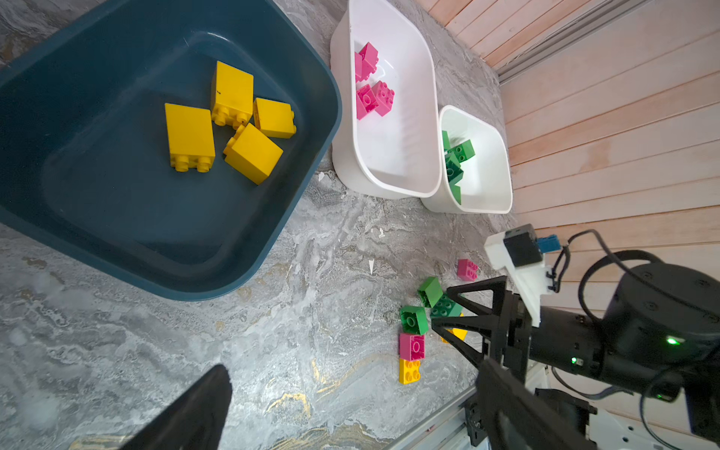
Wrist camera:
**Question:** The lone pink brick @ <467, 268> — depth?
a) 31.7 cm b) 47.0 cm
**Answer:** b) 47.0 cm

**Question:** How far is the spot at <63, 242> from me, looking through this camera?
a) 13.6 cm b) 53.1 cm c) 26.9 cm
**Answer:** a) 13.6 cm

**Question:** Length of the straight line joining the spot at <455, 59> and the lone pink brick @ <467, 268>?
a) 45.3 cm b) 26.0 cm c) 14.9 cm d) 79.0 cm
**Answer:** a) 45.3 cm

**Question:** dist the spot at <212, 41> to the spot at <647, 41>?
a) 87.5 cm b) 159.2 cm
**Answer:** a) 87.5 cm

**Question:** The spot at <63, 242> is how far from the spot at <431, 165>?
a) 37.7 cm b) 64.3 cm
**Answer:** a) 37.7 cm

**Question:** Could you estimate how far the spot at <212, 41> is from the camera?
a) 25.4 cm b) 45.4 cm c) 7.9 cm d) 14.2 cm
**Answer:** a) 25.4 cm

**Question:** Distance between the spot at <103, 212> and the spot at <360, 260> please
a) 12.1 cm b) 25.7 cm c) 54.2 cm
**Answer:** b) 25.7 cm

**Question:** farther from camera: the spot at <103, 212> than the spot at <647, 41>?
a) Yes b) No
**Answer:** b) No

